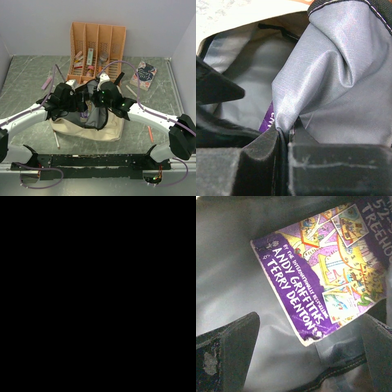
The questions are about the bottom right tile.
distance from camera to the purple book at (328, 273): 197mm
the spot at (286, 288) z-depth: 193mm
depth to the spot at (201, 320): 200mm
